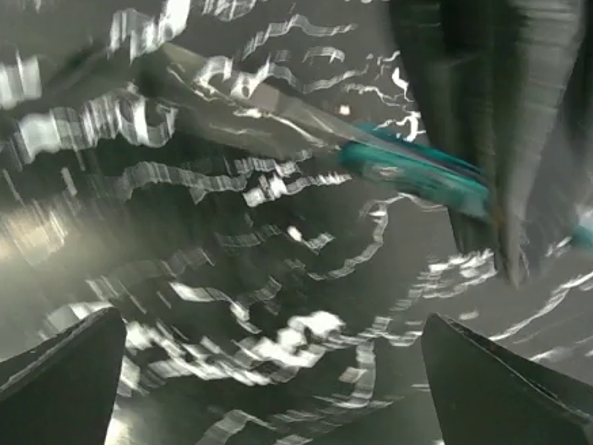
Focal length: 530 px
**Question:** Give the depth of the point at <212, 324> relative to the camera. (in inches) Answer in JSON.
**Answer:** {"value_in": 11.7}

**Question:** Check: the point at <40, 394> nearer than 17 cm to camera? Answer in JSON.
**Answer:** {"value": true}

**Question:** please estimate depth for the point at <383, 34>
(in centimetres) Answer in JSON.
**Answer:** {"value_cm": 37.5}

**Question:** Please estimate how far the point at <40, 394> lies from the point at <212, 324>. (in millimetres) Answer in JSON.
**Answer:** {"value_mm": 205}

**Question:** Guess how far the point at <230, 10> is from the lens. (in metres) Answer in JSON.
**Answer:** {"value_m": 0.345}

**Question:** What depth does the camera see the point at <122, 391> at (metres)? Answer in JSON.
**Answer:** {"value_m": 0.276}

